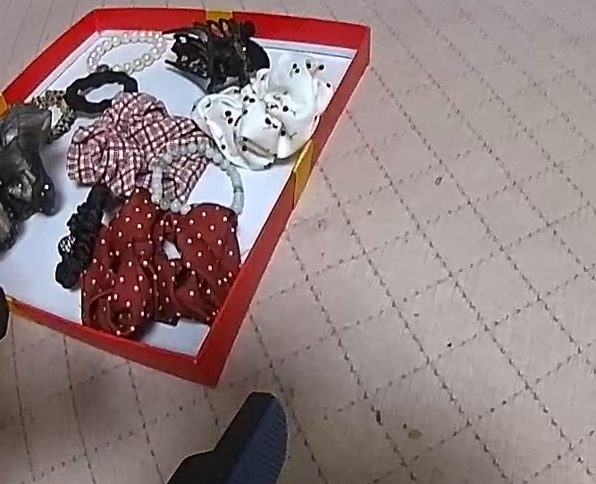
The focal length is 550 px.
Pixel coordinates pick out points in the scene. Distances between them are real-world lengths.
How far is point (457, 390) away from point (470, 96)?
21.4 cm

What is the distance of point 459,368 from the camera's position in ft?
0.79

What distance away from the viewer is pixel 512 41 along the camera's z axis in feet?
1.29

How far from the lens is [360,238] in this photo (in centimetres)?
29.3

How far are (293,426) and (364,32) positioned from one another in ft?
0.89

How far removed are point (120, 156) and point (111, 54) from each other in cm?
19.0

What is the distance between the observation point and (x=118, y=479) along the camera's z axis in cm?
22.5

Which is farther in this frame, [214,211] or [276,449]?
[214,211]

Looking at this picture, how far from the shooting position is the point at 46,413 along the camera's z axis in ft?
0.81

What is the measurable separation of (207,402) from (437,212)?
0.16m

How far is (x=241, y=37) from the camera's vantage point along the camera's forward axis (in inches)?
14.03

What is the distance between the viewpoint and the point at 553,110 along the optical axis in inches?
13.40

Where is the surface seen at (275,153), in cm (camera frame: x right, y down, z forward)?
(-1.4, -5.0, 30.9)

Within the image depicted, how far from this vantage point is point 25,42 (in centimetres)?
49.9

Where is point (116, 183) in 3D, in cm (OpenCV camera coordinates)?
(-10.1, -3.1, 28.8)

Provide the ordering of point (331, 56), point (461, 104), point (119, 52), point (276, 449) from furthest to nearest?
point (119, 52), point (331, 56), point (461, 104), point (276, 449)

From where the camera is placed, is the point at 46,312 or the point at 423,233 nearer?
the point at 46,312

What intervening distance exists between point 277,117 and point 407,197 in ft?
0.28

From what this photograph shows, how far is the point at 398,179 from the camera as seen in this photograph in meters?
0.32

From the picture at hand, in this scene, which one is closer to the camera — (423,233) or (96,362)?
(96,362)

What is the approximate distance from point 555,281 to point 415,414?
10.4 centimetres

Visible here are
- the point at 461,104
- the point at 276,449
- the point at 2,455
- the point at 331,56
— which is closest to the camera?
the point at 276,449

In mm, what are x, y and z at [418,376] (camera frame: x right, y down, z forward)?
(53, 61, 239)
